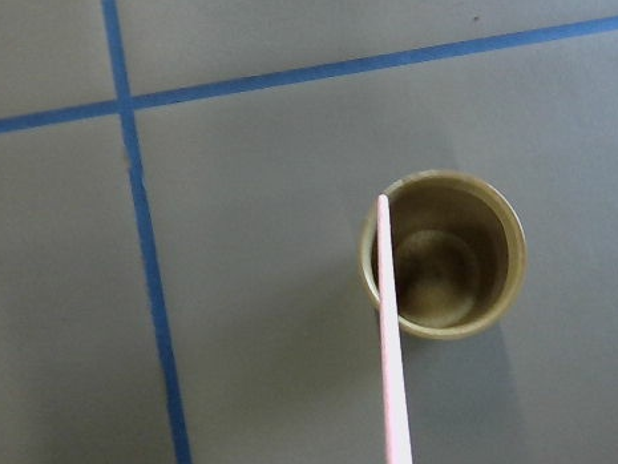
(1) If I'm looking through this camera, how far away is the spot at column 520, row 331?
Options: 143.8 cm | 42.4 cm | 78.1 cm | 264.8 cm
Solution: 42.4 cm
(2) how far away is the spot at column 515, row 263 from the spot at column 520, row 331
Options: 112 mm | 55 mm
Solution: 112 mm
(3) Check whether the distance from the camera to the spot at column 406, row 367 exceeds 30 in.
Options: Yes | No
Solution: No
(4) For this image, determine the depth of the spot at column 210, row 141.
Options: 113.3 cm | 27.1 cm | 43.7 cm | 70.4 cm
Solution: 43.7 cm
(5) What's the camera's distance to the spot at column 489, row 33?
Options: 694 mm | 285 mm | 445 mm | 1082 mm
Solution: 445 mm
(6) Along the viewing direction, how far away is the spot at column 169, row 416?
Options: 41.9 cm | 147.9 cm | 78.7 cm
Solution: 41.9 cm
